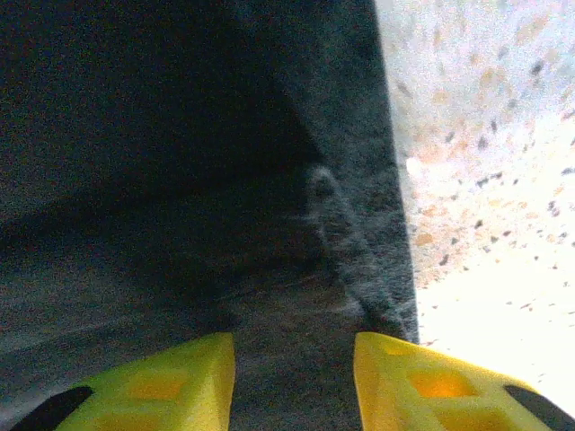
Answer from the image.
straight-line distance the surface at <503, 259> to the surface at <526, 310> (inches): 1.0
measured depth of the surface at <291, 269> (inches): 3.5
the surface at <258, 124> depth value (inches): 2.6
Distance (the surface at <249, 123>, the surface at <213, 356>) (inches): 1.9
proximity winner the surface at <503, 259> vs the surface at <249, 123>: surface at <249, 123>
